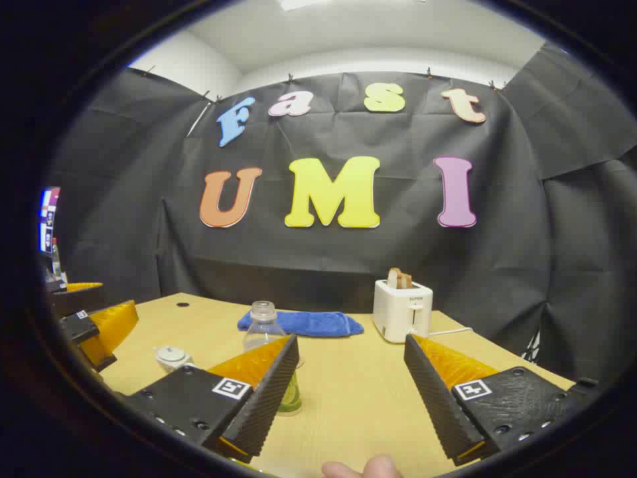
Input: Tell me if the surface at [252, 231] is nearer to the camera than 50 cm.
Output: no
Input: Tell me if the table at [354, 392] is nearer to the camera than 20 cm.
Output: no
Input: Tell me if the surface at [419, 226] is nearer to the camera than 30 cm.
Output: no
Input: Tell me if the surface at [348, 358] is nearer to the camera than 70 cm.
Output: yes
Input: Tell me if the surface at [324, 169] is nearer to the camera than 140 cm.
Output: yes
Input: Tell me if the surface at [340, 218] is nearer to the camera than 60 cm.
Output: no
